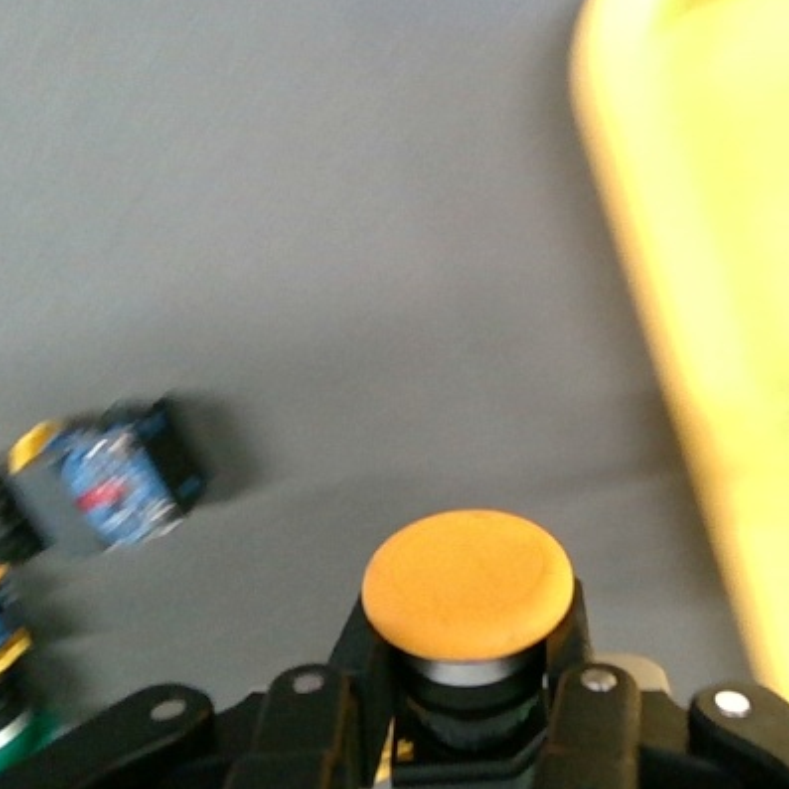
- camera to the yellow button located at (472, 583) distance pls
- ~5.2 inches.
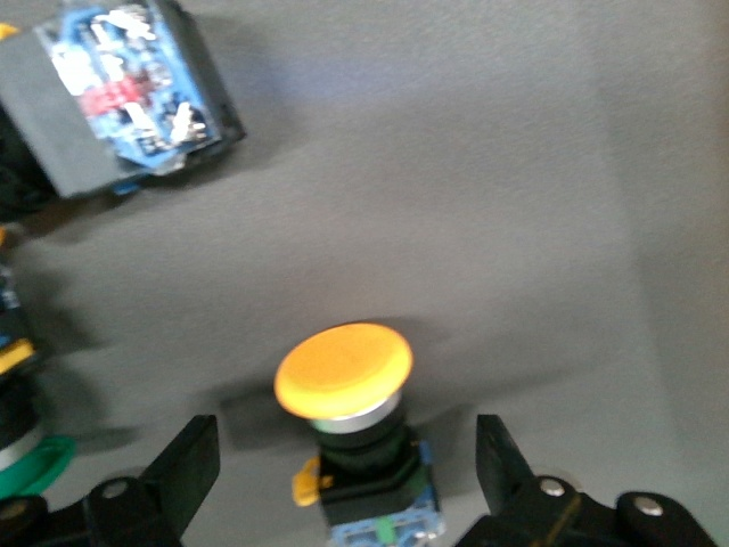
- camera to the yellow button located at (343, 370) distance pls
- ~4.9 inches.
